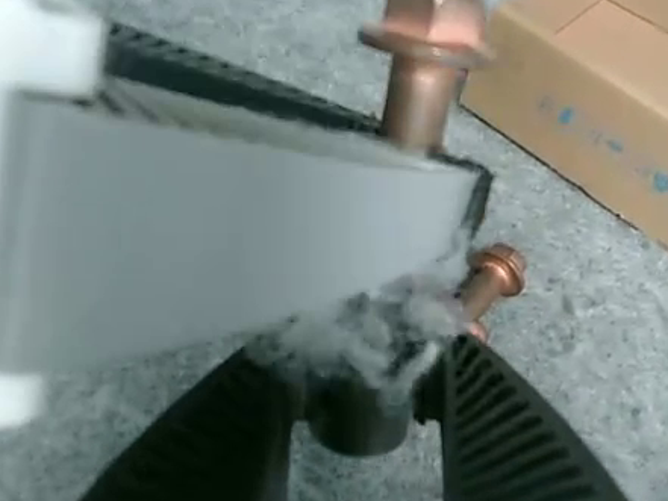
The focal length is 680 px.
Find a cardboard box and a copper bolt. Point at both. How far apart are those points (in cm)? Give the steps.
Cardboard box: at (652, 49), depth ≈ 36.1 cm
Copper bolt: at (433, 28), depth ≈ 8.9 cm
Gap across the image ≈ 13.9 cm
Depth gap = 36.1 - 8.9 = 27.2 cm
Straight-line distance = √(gap across the image² + depth gap²) = √(13.9² + 27.2²) = 30.5 cm
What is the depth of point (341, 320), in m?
0.104
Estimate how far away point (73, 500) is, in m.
0.169
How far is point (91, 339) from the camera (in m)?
0.054
